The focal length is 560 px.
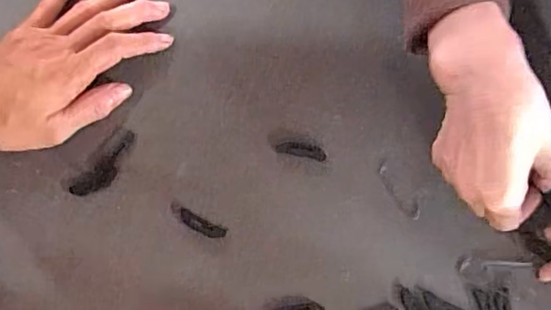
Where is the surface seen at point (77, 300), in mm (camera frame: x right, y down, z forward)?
(-132, 98, 385)

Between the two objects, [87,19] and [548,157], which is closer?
[548,157]

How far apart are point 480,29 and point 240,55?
17.5 centimetres

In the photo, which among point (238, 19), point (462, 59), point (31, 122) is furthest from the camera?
point (238, 19)

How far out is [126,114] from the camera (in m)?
0.404

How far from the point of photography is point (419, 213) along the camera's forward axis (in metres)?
0.388

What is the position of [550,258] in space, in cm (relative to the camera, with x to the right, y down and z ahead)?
(18.6, 7.0, 37.4)

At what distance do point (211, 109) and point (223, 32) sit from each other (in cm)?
6.0

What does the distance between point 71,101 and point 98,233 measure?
0.091 metres

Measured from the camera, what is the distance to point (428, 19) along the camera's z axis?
0.340 m

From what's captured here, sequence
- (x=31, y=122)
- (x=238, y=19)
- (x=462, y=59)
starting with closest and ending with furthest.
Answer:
(x=462, y=59) < (x=31, y=122) < (x=238, y=19)

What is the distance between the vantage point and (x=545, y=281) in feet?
1.229

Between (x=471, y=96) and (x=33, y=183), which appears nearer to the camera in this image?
(x=471, y=96)

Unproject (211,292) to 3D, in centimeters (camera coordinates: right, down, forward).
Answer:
(-4.3, 9.3, 38.6)

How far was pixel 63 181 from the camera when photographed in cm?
39.4

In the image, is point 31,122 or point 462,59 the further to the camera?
point 31,122

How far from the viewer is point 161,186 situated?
1.295ft

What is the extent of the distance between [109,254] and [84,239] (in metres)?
0.019

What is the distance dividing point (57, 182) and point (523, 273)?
325 millimetres

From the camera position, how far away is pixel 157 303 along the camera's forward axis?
1.262 ft

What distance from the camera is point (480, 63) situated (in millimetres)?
314

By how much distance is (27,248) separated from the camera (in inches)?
15.32

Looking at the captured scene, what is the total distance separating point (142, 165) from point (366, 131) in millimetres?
159
